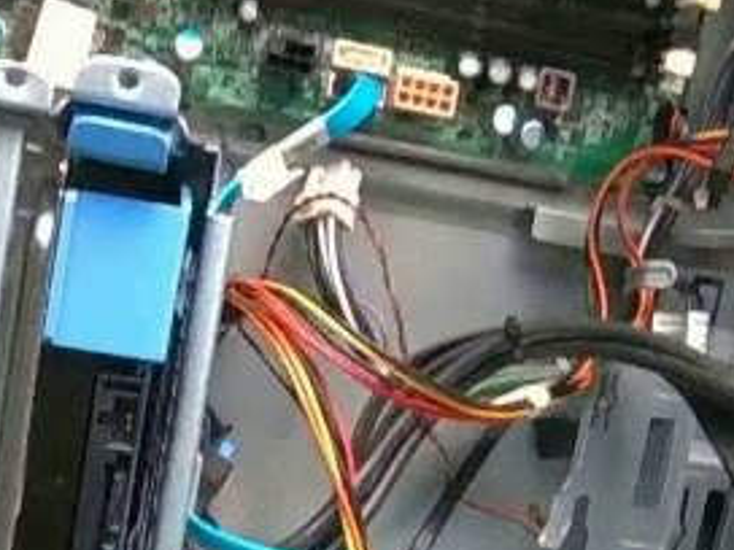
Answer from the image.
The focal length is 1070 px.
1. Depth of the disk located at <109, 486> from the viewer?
18.5 centimetres
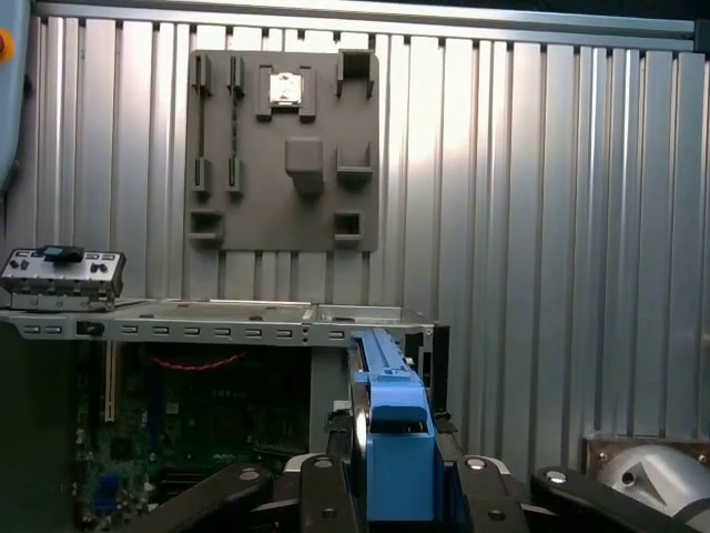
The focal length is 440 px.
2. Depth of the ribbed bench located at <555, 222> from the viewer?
50.5 centimetres
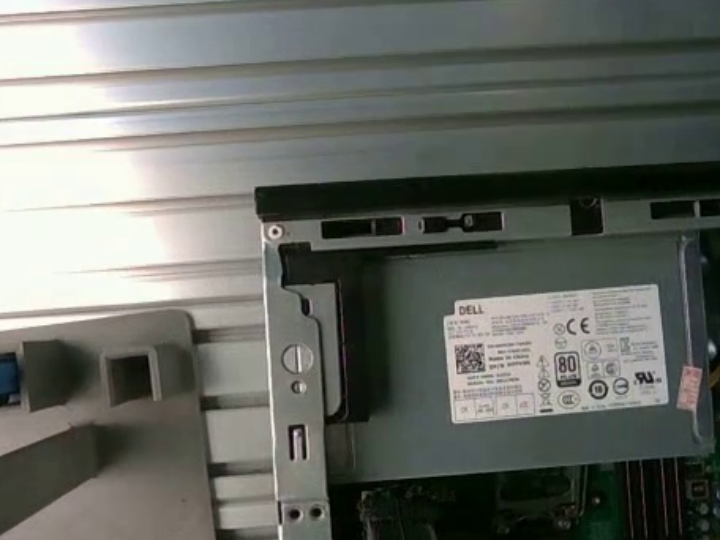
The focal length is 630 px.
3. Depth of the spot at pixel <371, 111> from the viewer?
38.0 centimetres
